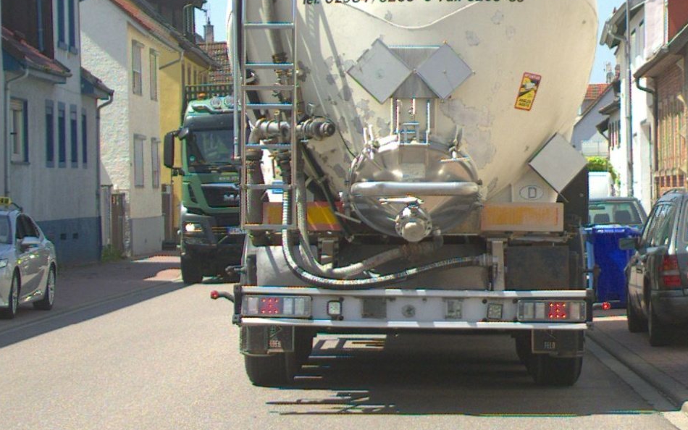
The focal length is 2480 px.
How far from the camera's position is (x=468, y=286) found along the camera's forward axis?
53.1 feet

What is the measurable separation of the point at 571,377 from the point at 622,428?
2.82 metres

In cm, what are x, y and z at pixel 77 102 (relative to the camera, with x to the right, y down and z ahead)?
(-606, -254, 5650)

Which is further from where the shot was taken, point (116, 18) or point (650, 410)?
point (116, 18)

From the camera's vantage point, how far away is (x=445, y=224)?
1576 cm

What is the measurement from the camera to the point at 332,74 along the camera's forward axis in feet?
52.2

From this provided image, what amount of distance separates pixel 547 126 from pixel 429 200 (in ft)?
3.50

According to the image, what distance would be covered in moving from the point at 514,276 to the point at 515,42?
154 centimetres

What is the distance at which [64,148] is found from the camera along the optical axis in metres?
54.4

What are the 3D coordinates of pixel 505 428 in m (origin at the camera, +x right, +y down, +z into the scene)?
(1.00, 1.32, 15.41)

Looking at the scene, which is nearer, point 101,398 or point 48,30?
point 101,398

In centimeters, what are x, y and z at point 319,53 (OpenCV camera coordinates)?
(-16, -103, 1595)

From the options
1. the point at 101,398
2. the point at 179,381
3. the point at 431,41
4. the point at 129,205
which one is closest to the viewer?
the point at 431,41

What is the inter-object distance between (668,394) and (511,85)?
3.26 meters

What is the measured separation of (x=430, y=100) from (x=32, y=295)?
17356 millimetres

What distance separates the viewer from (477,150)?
15.8 meters

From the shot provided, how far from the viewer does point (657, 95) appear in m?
68.6

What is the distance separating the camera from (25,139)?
49.5 metres

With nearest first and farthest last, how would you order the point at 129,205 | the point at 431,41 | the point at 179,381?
the point at 431,41
the point at 179,381
the point at 129,205

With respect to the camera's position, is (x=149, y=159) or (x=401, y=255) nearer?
(x=401, y=255)

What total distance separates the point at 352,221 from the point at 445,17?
1.54m

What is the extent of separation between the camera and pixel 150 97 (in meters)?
71.5

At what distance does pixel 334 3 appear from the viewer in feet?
52.1
